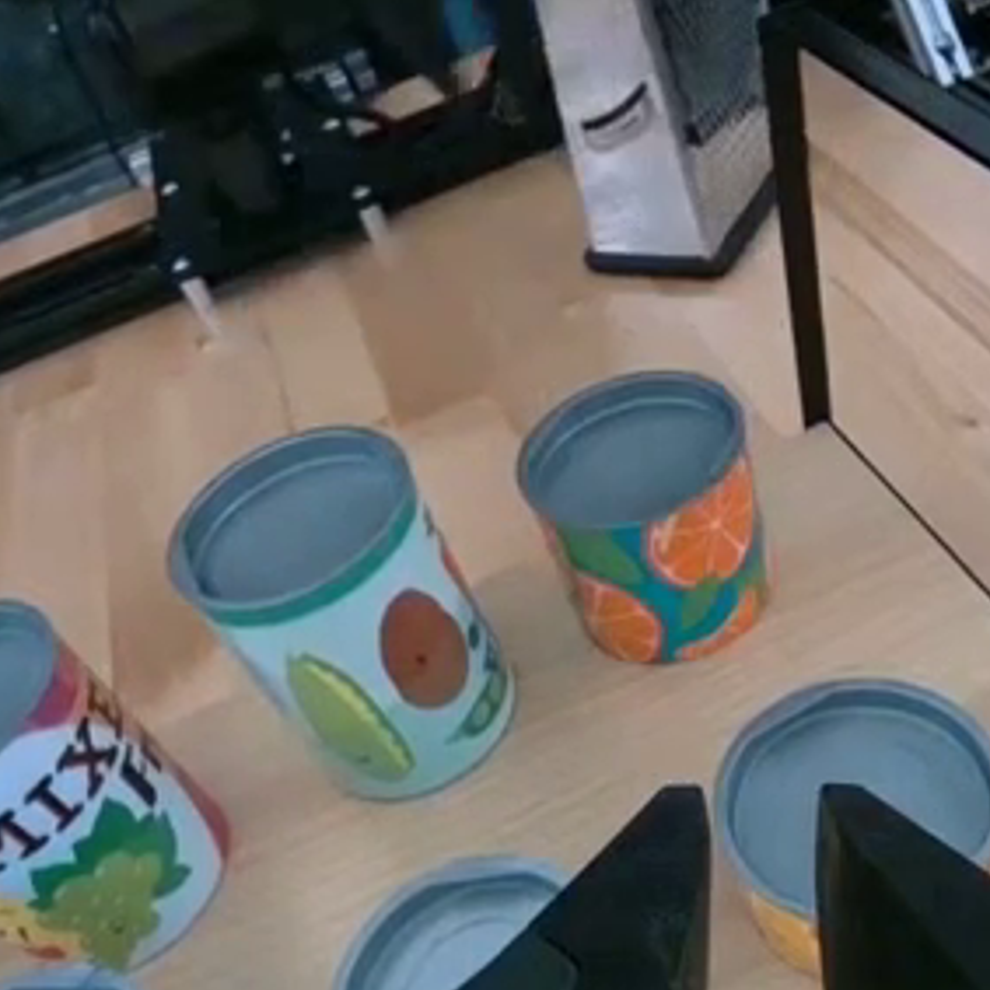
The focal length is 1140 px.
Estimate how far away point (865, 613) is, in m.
0.33
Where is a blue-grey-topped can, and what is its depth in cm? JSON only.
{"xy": [309, 554], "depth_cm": 27.9}
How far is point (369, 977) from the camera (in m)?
0.25
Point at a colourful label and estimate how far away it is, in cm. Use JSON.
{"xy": [68, 844], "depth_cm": 26.8}
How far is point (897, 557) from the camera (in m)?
0.34
